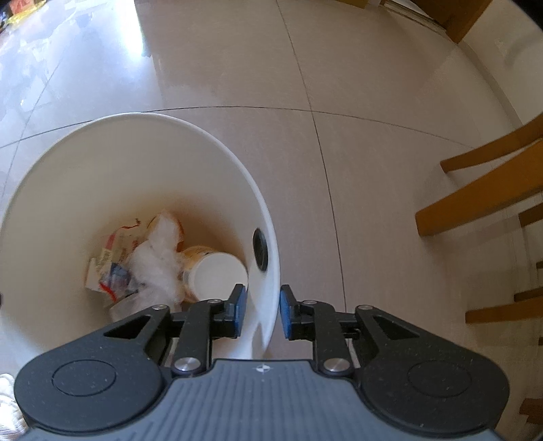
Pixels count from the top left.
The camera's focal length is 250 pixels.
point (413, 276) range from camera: 19.0 in
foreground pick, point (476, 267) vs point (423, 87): point (476, 267)
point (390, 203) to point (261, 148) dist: 11.7 in
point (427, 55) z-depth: 30.5 in
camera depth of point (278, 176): 18.6 in
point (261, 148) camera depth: 18.8 in
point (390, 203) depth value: 20.0 in
